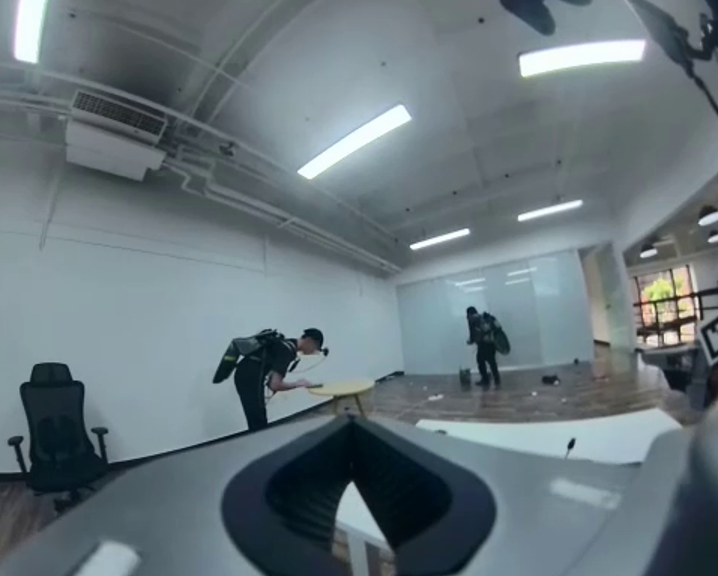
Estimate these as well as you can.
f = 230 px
Would you say pixel column 230, row 387 is behind pixel column 275, row 269, depth-wise, from the camera's view? Answer in JSON.
Answer: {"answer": false}
Find any table. Give the pixel, then the depth in metres. Answer in JSON.
Answer: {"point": [524, 439], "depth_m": 0.50}
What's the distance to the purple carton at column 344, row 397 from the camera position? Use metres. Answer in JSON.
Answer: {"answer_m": null}
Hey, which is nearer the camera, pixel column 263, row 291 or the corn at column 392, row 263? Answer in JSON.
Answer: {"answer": null}
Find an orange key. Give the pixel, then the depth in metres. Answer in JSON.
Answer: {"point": null, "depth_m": null}
How far does pixel column 184, row 196 sit from pixel column 440, row 242? Use metres. Answer in JSON.
Answer: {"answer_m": 4.65}
